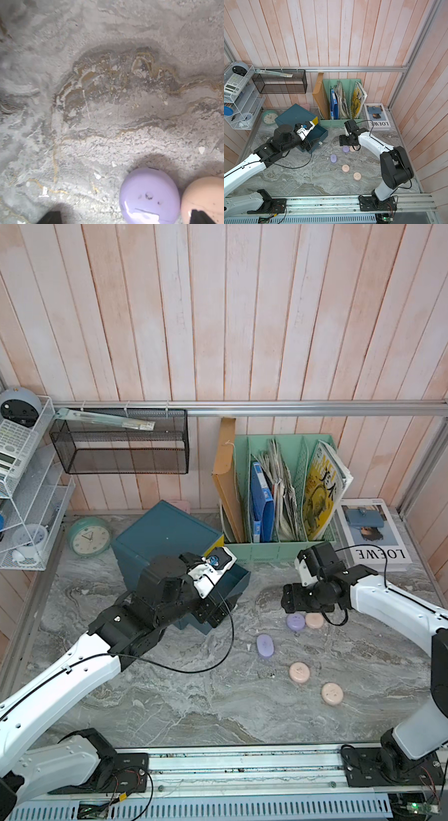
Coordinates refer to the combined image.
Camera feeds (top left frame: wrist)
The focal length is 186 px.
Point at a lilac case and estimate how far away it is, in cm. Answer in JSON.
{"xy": [149, 200], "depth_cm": 14.4}
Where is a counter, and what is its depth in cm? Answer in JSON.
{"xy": [159, 65], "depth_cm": 15.9}
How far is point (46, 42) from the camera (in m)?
0.179
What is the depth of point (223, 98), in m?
0.149
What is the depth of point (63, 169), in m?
0.182
